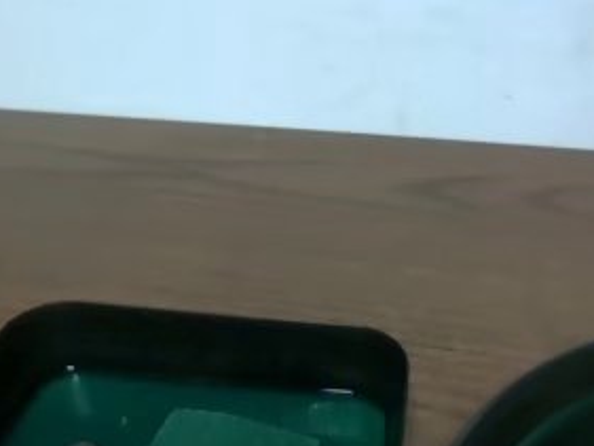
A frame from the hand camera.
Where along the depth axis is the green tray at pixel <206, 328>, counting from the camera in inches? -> 13.4 inches
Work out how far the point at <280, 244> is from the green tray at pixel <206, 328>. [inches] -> 5.2 inches
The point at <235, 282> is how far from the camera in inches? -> 16.8 inches
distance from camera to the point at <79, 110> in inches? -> 26.5 inches
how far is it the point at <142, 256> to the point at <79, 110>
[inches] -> 10.8 inches
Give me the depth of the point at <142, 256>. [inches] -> 18.0 inches
